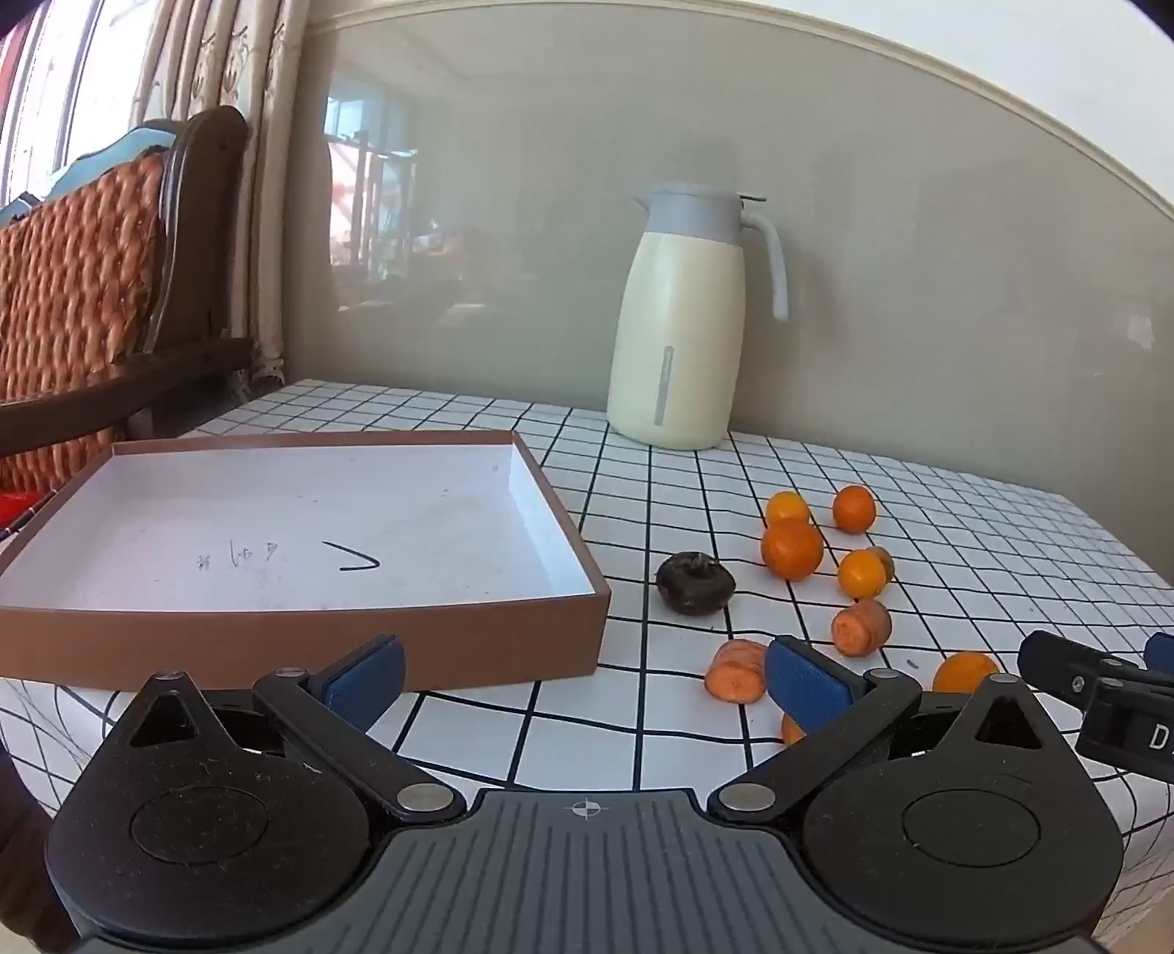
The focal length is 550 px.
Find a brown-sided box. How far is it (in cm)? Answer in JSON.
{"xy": [226, 561], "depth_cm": 27.4}
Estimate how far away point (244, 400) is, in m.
0.661
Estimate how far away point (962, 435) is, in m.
0.615
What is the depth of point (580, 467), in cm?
47.2
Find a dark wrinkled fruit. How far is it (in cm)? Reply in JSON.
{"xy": [695, 584], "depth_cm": 28.7}
